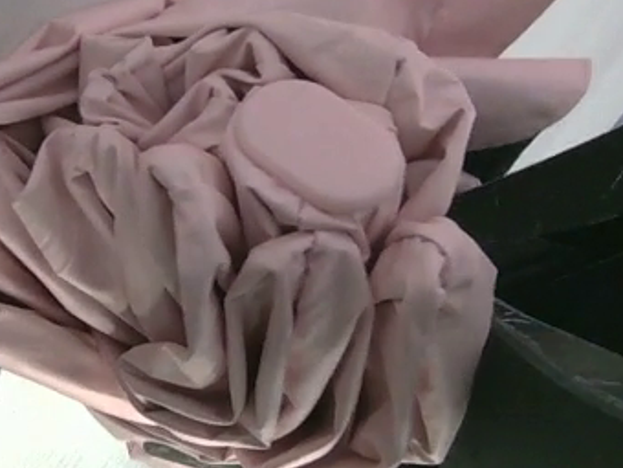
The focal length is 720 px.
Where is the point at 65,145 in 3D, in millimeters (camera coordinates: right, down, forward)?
(-33, -12, 92)

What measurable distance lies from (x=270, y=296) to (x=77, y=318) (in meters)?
0.030

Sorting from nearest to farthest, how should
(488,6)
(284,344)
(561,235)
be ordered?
(284,344) < (561,235) < (488,6)

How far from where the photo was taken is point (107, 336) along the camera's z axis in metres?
0.101

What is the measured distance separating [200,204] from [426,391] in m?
0.045

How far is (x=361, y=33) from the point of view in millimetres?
109

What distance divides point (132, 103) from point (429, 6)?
4.60 inches

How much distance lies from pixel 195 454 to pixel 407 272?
47mm

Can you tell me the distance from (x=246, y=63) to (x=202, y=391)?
0.049 metres

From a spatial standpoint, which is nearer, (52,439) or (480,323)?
(480,323)

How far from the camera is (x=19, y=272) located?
0.099 metres

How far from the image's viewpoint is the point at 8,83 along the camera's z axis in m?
0.102

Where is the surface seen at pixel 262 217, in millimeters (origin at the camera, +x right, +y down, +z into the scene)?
(-6, -2, 93)

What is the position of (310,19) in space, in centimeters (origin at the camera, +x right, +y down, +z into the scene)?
(0.0, -3.3, 10.9)

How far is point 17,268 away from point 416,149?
6.3cm

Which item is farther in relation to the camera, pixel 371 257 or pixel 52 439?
pixel 52 439

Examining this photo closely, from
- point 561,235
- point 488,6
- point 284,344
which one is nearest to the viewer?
point 284,344

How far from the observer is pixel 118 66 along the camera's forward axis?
104 mm

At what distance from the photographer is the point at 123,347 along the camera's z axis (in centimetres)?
10.1

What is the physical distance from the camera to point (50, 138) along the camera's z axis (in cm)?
9.3

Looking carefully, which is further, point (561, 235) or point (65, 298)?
point (561, 235)

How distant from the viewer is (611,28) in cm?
43.6

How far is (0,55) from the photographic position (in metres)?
0.109
